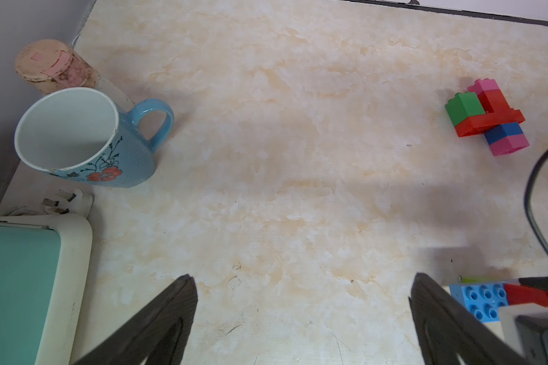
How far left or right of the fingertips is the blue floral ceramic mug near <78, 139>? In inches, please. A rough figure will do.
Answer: left by 9in
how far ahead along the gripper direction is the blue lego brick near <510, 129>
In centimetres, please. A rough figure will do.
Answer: approximately 26cm
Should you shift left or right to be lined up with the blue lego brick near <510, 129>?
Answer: right
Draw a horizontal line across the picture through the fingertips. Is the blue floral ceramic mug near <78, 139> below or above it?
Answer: above
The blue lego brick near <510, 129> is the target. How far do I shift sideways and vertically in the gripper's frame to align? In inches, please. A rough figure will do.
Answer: right by 13in, down by 1in
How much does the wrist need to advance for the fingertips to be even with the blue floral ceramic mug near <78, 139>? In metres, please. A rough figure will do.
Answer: approximately 0.17m
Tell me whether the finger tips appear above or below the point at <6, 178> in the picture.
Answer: below
